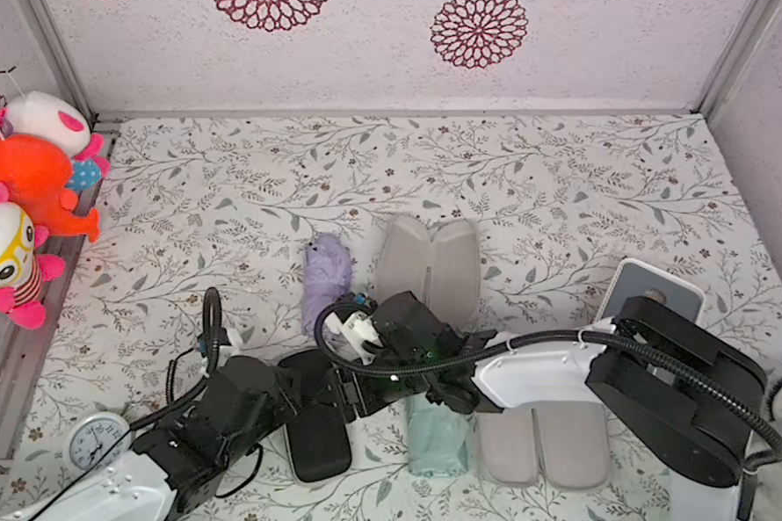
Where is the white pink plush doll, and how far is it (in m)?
(42, 115), 0.955 m
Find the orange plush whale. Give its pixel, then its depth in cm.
(17, 163), 91.4 cm
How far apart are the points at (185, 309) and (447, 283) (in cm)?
39.9
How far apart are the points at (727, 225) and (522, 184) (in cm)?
34.2
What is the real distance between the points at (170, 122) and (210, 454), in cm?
71.7
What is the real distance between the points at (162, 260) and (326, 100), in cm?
44.0
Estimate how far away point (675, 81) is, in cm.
125.1
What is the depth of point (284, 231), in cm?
107.6
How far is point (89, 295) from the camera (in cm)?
100.3
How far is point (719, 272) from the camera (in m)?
1.02
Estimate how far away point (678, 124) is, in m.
1.23
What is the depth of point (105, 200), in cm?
111.6
